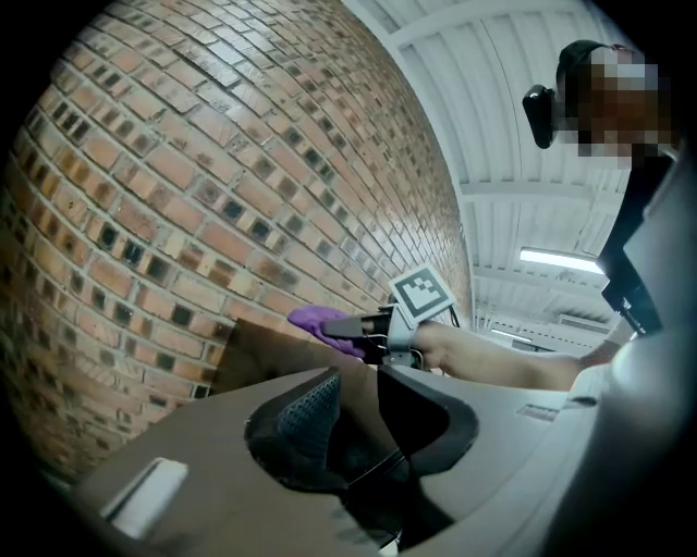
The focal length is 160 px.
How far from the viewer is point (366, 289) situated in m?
0.610

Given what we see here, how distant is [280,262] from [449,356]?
38.6 cm

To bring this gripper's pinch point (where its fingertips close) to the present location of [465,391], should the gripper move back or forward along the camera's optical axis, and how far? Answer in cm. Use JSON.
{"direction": "back", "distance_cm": 5.1}

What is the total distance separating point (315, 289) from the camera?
1.512ft

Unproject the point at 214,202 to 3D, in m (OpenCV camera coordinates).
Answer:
(-0.282, -0.156, 0.256)

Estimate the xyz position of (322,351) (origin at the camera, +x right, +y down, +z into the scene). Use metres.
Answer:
(-0.084, 0.198, 0.425)

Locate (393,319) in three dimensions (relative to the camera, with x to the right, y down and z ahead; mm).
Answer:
(48, 48, 193)

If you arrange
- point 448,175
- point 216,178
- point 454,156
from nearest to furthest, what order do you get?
1. point 216,178
2. point 448,175
3. point 454,156

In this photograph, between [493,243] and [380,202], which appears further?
[493,243]

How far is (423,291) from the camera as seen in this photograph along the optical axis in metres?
0.195

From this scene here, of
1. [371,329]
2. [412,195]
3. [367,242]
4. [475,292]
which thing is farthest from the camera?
[475,292]

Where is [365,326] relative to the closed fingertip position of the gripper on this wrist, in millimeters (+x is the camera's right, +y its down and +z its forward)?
(8, 12, 111)

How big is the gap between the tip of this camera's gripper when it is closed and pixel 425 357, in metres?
0.135

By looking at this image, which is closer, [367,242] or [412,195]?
[367,242]

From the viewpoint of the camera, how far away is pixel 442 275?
47.39 inches

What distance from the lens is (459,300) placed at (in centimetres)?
185.6

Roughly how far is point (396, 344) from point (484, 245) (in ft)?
9.104

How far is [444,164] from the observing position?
1000mm

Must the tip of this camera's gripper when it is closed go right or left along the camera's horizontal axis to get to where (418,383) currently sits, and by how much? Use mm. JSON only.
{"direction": "right", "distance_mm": 26}

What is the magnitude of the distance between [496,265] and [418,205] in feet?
8.579

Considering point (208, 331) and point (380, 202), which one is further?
point (380, 202)

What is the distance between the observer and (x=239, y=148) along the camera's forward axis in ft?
0.843

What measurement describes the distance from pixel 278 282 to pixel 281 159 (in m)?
0.303

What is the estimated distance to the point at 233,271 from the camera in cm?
31.0

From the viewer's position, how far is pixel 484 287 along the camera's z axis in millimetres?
3033

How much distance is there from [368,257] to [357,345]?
1.330 feet

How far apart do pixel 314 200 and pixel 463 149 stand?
1685 mm
